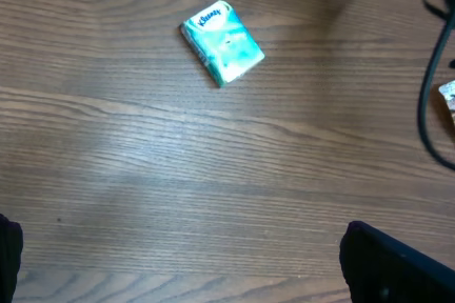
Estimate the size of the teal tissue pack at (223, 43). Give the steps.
True size ≈ 7.4 cm
Edges: (201, 11), (243, 73)
Size in pixels = √((243 - 201)² + (73 - 11)²) = 75 px
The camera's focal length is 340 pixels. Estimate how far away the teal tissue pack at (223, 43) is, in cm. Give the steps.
Distance = focal length · true size / size in pixels = 340 · 7.4 / 75 = 33.5 cm
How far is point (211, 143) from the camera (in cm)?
35.1
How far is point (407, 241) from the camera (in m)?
0.39
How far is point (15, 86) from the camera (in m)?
0.32
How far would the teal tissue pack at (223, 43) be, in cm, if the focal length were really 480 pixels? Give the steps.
Distance = focal length · true size / size in pixels = 480 · 7.4 / 75 = 47.4 cm
